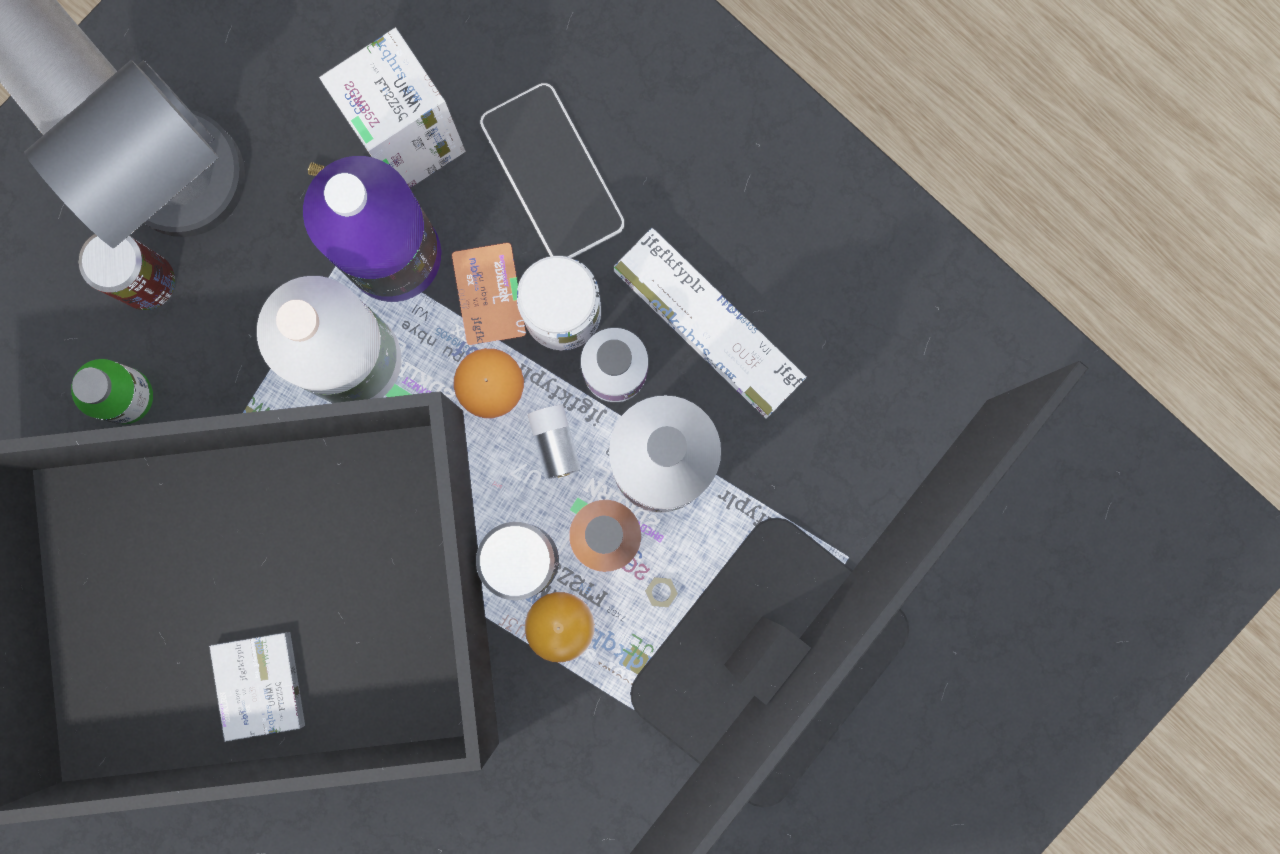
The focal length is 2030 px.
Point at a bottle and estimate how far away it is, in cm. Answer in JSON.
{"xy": [372, 228], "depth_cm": 156.8}
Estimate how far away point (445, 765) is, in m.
1.590
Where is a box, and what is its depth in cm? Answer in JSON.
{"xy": [395, 108], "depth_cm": 163.6}
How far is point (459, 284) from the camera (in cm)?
183.4
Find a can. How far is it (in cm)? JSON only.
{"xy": [127, 272], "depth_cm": 170.2}
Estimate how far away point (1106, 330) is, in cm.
271.2
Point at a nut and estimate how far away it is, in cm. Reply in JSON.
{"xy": [669, 599], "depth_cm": 180.5}
